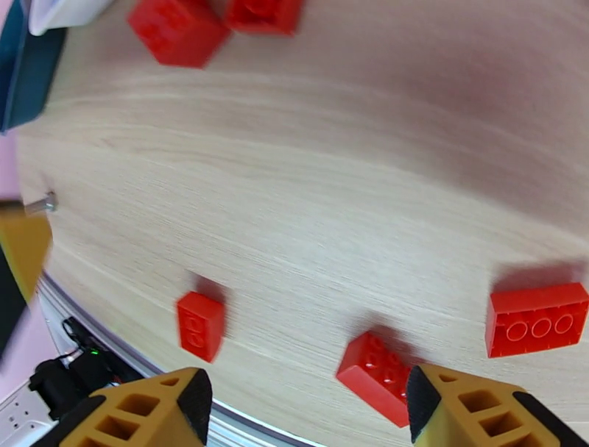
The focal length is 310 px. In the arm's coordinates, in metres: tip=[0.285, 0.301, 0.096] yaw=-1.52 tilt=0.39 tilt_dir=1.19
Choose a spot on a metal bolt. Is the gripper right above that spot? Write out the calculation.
Metal bolt: pixel (48, 204)
Where the gripper would land: (365, 271)
Offset right in the image ≈ -0.367 m
Offset up in the image ≈ 0.025 m
Image right, in the arm's axes = (cos(yaw), sin(yaw)) = (cos(-1.52), sin(-1.52)) = (0.051, -0.999)
Image up, in the arm's axes = (-sin(yaw), cos(yaw)) = (0.999, 0.051)
Move = offset right * image right + offset up * image up = -0.367 * (0.051, -0.999) + 0.025 * (0.999, 0.051) = (0.006, 0.368) m
Target = tip + move = (0.285, 0.301) + (0.006, 0.368) = (0.291, 0.669) m
Distance to move = sqrt(0.006^2 + 0.368^2) = 0.368 m
Lined up (within 0.02 m)? 0.368 >= 0.02, so no
